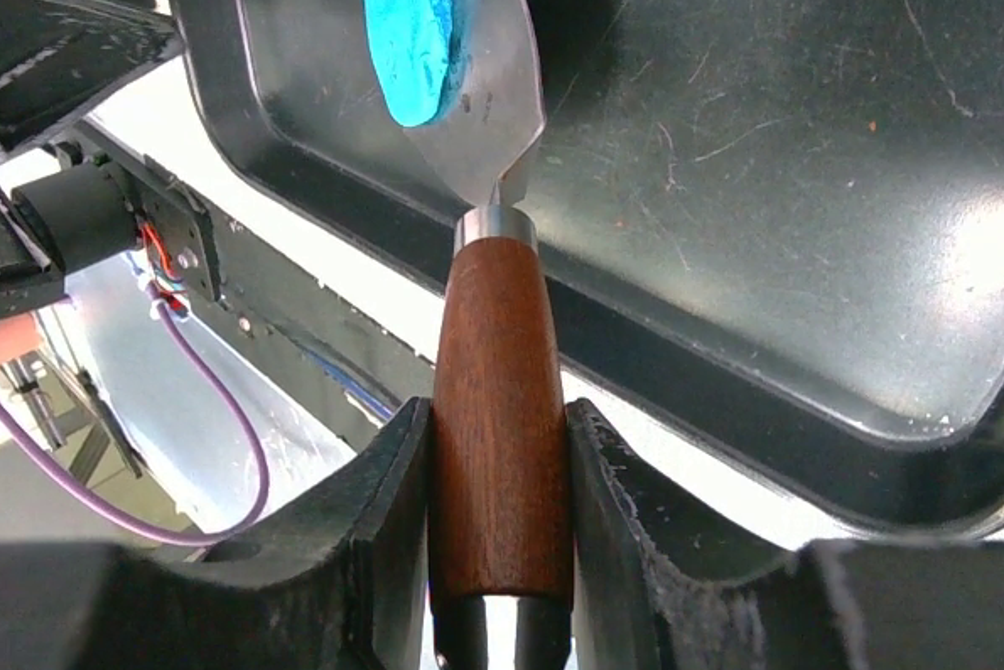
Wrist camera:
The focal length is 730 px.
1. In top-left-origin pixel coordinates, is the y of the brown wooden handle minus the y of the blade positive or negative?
Positive
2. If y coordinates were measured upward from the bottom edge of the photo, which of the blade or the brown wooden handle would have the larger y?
The blade
